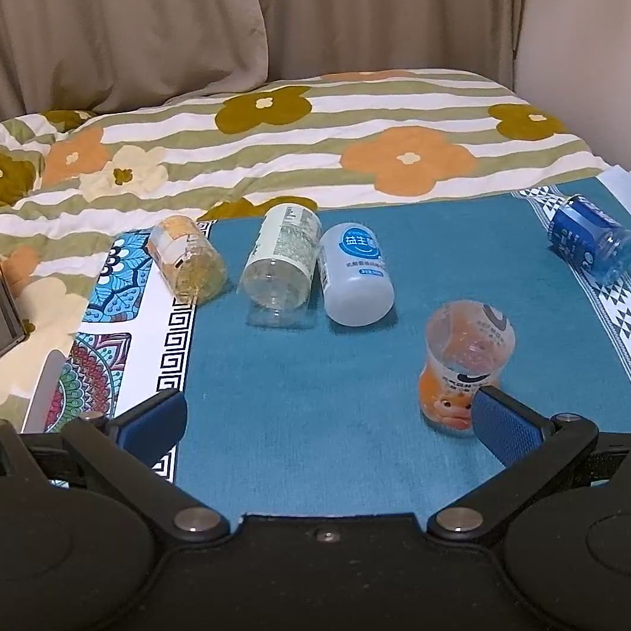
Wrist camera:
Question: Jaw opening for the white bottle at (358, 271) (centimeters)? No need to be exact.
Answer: 6 centimeters.

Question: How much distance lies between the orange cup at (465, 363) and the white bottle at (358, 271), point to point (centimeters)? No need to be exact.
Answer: 13 centimeters.

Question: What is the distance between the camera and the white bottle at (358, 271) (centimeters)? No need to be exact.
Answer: 36 centimeters.

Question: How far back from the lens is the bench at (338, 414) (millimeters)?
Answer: 336 millimeters.

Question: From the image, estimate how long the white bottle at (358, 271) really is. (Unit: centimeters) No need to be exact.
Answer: 9 centimeters.

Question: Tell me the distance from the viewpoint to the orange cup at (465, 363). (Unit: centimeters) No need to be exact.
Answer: 26 centimeters.

